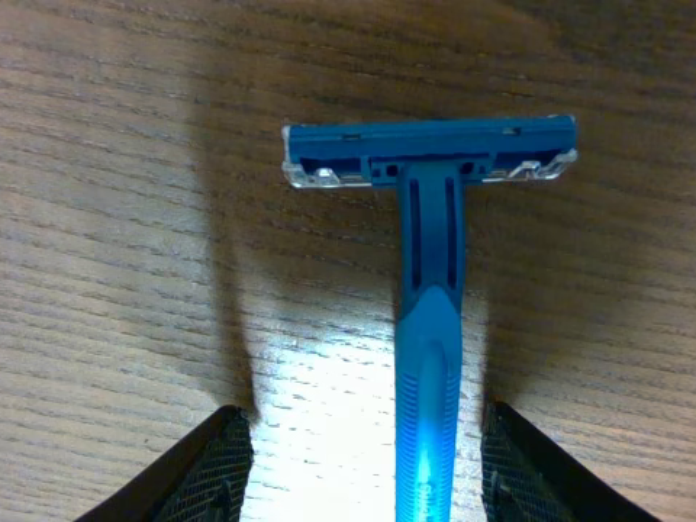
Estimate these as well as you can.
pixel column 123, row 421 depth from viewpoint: 10.2 centimeters
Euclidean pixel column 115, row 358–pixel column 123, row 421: 1.6 centimeters
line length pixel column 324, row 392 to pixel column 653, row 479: 7.6 centimeters
